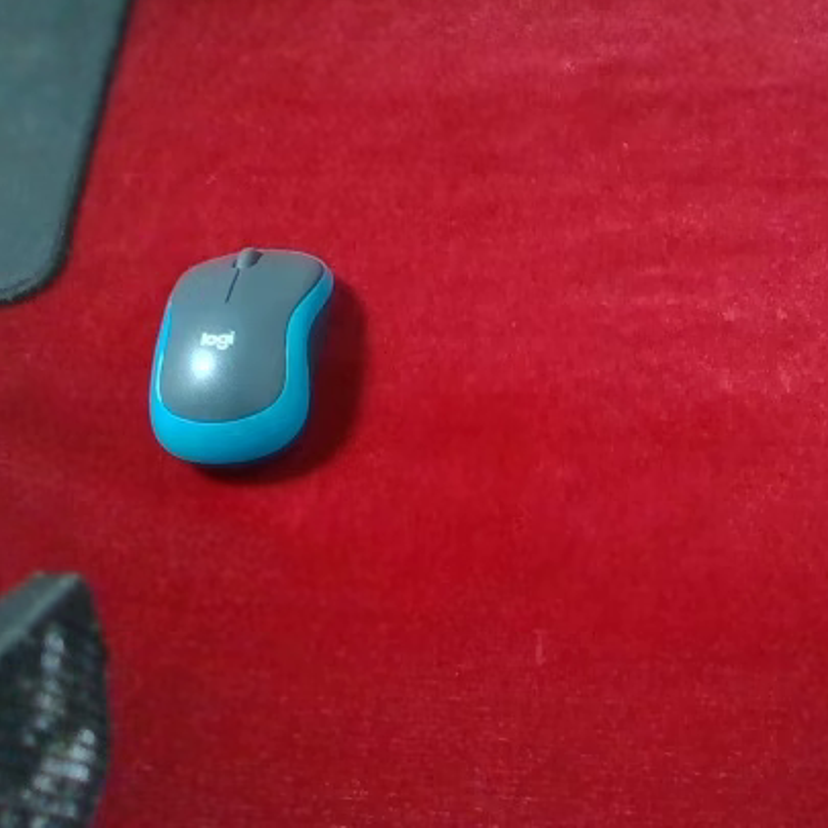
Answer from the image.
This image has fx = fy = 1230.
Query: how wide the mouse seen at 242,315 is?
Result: Approx. 5.4 centimetres
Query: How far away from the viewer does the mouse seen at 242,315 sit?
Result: Approx. 42.5 centimetres
